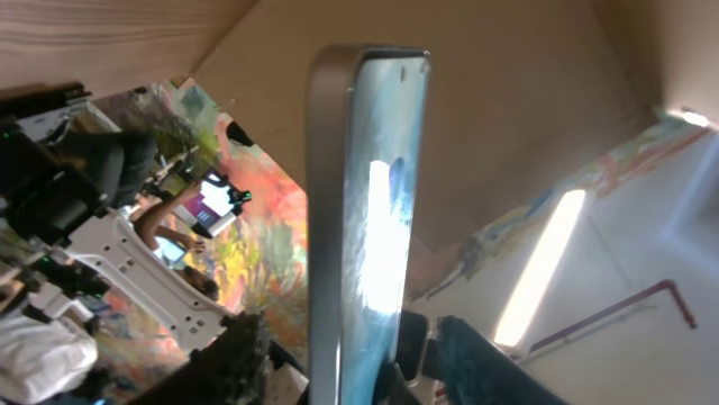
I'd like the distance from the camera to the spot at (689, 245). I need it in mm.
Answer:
2184mm
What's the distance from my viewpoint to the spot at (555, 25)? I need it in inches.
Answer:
30.1in
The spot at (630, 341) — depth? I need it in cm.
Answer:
220.7cm
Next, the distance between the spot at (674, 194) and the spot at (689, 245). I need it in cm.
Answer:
32.4cm
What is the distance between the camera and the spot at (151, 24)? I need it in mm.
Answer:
512mm
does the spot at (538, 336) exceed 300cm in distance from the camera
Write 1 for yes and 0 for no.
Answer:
0
